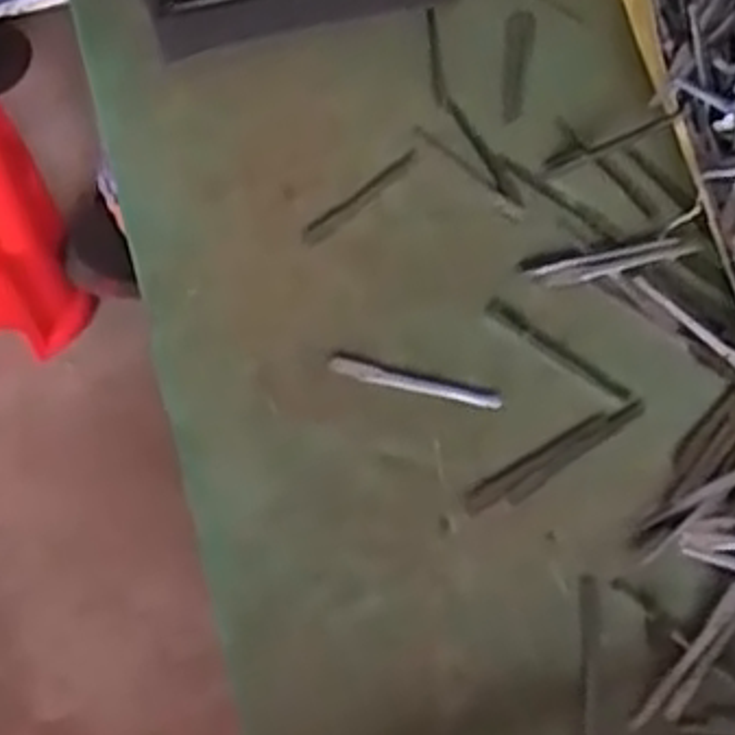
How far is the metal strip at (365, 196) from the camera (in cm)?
56.2
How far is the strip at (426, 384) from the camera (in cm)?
49.7
